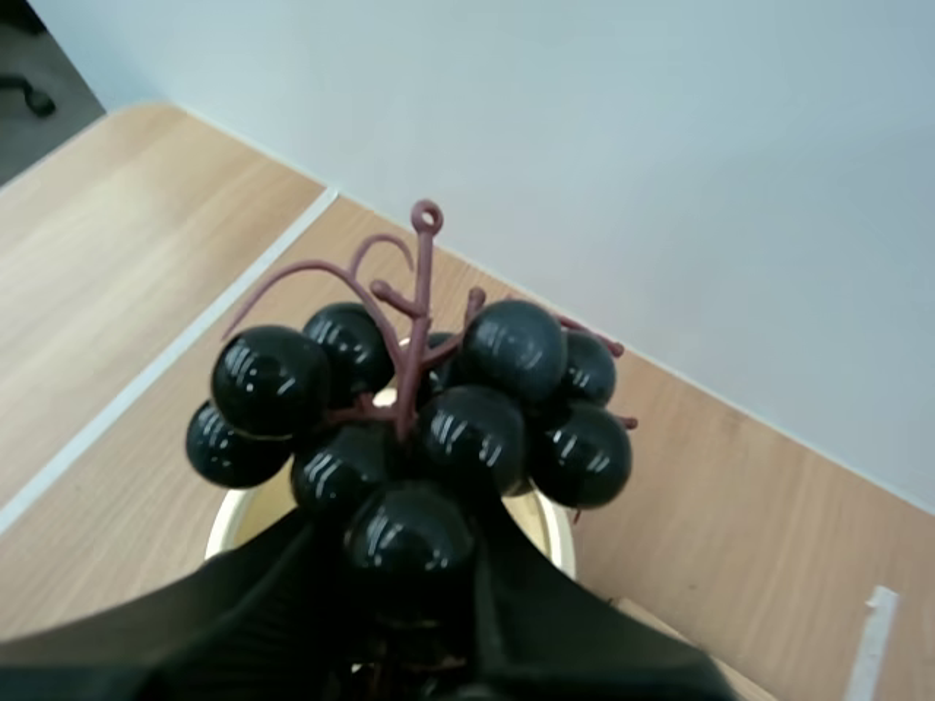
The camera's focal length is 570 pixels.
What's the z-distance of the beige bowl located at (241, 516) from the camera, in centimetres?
The estimated depth of the beige bowl located at (241, 516) from the camera is 25.8 centimetres.
